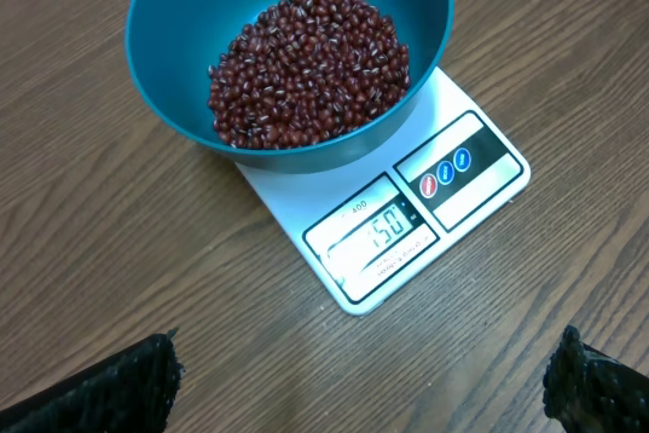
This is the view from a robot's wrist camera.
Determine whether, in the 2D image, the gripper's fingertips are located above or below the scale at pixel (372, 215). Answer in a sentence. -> In the 2D image, the gripper's fingertips are below the scale at pixel (372, 215).
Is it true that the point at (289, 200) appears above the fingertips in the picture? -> Yes.
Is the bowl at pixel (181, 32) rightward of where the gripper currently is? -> No
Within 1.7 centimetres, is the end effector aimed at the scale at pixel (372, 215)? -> No
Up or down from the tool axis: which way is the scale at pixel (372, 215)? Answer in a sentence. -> For pointing at the scale at pixel (372, 215), the required vertical shift in the end effector's frame is down.
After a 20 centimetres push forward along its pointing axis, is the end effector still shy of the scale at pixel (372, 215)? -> No
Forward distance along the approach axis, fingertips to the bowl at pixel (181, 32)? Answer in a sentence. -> Looking down the gripper's axis, the fingertips are behind the bowl at pixel (181, 32) by 18.6 centimetres.
